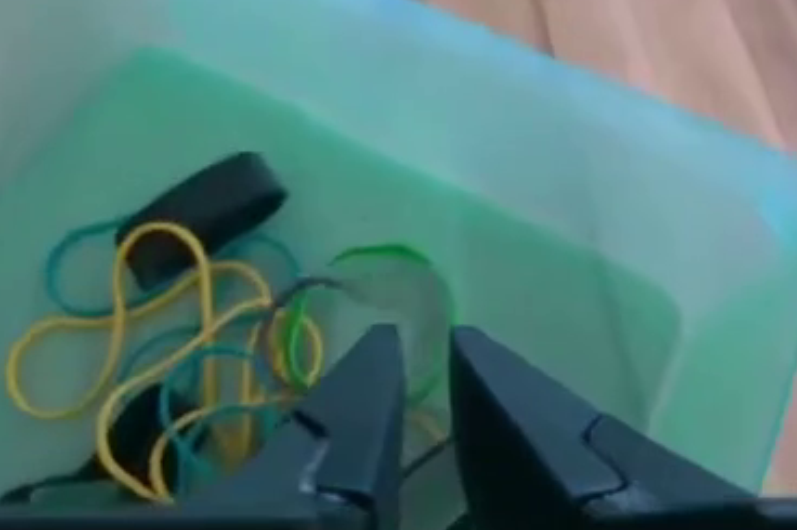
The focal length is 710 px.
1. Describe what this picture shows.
Two dark gripper fingers reach into a translucent blue-green container holding yellow, teal and green bands along with some black items.
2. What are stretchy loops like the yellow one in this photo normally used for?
Holding things together
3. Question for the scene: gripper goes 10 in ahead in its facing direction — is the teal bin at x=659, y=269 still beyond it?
Nope
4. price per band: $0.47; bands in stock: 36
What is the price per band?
The price per band is $0.47.
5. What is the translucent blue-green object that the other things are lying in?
A plastic bin
